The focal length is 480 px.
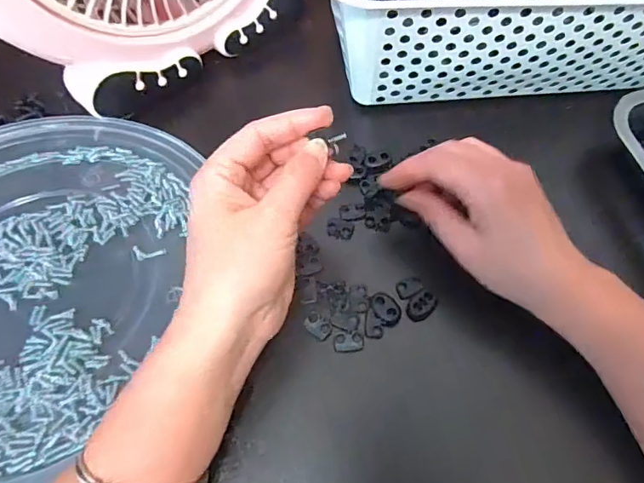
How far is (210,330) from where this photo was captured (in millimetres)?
228

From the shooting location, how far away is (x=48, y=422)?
0.293m

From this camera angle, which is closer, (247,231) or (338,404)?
(247,231)

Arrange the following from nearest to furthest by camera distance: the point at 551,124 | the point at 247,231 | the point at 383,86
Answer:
the point at 247,231, the point at 383,86, the point at 551,124

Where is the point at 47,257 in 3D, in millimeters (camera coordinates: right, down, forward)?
(-172, 8, 335)

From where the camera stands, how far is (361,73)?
35.4cm

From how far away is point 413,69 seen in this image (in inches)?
13.48

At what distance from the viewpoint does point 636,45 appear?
0.329 m

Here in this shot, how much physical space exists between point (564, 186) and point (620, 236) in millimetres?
64

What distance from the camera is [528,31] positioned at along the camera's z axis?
1.007ft

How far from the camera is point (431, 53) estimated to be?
0.328 m

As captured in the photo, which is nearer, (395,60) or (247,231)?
(247,231)

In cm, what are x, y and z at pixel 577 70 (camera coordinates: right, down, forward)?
(20.8, -13.9, 35.2)

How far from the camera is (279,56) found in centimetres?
45.5

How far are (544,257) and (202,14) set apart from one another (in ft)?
1.052

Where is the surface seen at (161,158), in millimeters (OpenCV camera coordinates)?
(-114, -62, 362)

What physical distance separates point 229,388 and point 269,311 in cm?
3.8

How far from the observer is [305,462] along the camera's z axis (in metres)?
0.365

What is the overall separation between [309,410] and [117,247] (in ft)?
0.584

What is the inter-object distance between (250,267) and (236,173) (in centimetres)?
5.4

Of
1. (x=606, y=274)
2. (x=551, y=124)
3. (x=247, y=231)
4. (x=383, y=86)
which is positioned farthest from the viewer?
(x=551, y=124)

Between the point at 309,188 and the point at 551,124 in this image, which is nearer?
the point at 309,188

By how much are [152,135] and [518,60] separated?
0.918ft
